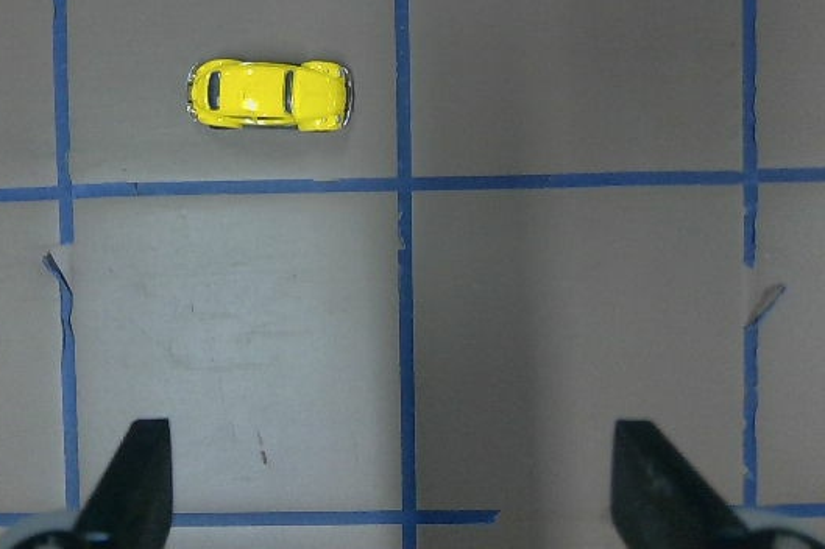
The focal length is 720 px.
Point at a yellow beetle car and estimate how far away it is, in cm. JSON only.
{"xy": [230, 92], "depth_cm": 47.6}
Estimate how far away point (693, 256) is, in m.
0.51
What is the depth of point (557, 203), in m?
0.51
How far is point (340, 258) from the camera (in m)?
0.52
